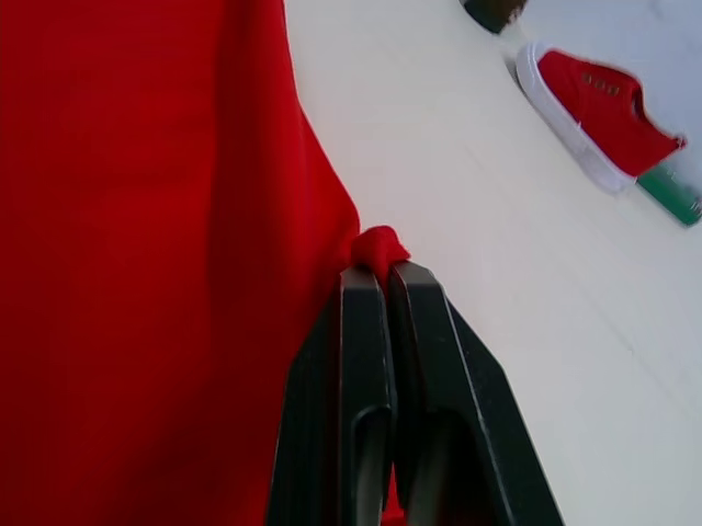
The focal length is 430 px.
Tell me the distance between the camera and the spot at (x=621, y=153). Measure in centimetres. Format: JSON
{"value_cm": 36.0}
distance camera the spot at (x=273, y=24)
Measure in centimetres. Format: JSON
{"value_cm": 18.9}
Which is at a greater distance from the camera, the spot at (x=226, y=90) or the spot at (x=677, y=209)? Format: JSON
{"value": "spot at (x=677, y=209)"}
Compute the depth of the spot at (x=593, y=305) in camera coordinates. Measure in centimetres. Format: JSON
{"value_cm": 25.6}
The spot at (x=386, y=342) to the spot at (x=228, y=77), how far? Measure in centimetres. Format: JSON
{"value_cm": 15.3}
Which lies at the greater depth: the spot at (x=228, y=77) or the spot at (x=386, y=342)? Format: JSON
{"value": "spot at (x=228, y=77)"}
